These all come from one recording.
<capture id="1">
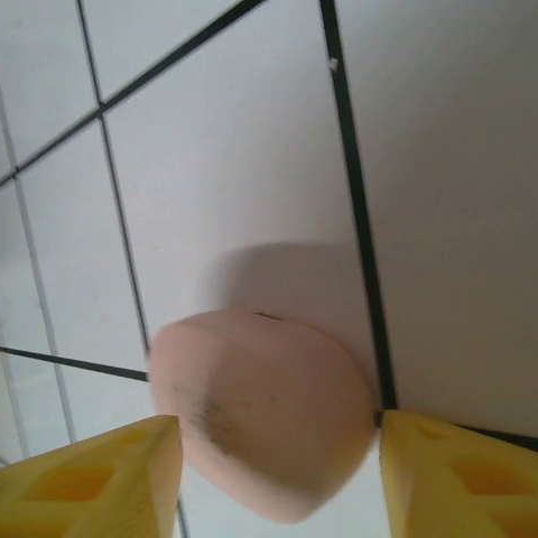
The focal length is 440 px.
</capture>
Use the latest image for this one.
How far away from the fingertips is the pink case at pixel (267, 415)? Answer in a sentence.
It's 0.008m.
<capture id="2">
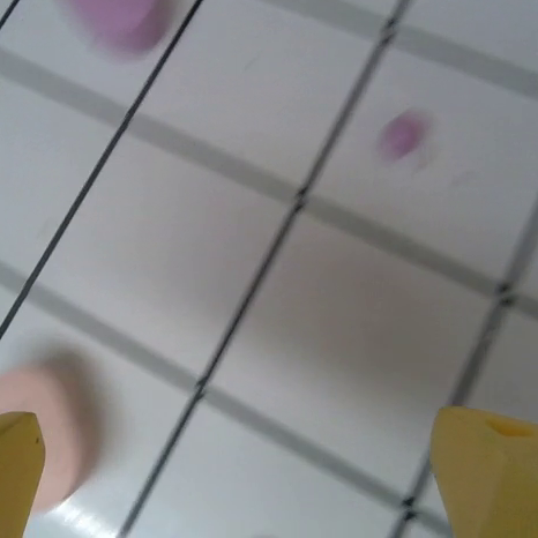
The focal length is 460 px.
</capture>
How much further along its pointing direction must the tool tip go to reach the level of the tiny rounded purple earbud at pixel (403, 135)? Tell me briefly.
0.142m ahead.
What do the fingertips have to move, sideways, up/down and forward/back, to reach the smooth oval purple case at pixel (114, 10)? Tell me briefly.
0.058m to the left, 0.085m up and 0.187m forward from the fingertips.
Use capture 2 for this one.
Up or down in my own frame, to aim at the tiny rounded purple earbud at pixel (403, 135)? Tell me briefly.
Up.
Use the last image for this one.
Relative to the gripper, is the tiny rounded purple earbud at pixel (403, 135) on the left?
No
